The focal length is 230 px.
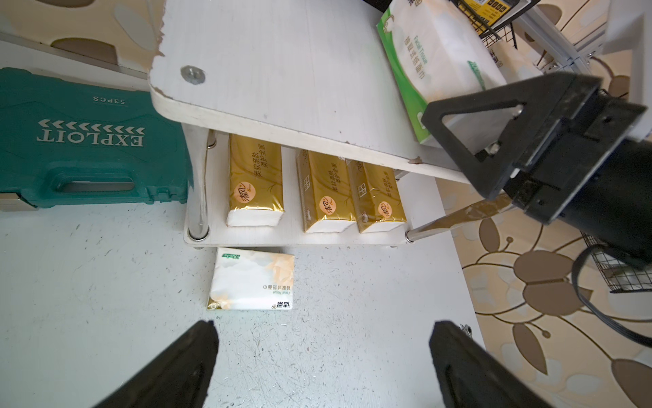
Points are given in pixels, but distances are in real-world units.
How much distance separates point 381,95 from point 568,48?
65.0cm

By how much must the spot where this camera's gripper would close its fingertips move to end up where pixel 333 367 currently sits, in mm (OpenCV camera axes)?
(17, 242, 339)

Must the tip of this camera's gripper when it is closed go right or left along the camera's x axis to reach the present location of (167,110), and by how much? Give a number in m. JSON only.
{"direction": "left", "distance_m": 0.083}

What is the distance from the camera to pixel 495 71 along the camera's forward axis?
0.204 meters

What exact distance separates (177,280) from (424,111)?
0.419 m

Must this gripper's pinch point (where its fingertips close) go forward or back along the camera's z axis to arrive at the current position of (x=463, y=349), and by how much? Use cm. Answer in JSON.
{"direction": "back", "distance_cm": 2.0}

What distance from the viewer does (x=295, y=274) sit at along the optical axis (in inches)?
18.32

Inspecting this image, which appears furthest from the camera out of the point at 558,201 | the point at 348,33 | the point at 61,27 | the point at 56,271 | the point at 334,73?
the point at 61,27

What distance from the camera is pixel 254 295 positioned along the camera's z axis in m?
0.366

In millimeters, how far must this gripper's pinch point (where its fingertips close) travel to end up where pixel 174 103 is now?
127

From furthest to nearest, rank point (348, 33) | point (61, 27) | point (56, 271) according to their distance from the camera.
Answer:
point (61, 27), point (56, 271), point (348, 33)

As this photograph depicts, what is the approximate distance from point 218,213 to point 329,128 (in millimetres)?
290

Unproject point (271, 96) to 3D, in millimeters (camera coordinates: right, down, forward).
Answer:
(-35, -64, 146)

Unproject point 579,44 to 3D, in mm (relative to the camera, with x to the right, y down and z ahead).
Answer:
(602, -352, 538)

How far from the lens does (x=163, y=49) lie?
123 millimetres

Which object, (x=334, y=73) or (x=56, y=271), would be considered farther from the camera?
(x=56, y=271)

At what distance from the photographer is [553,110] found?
5.00 inches

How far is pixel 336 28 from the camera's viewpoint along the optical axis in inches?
8.33

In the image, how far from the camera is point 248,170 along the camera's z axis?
34.5cm

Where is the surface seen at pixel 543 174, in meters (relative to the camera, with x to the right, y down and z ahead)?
(0.136, -0.017, 0.141)

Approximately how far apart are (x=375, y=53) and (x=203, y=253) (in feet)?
1.278

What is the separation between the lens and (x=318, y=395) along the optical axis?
40.6 centimetres

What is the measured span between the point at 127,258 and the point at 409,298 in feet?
1.920

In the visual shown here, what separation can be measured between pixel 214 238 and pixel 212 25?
288 millimetres

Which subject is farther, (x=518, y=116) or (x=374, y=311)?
(x=374, y=311)

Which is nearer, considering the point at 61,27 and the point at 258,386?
the point at 258,386

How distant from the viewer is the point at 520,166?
13.9cm
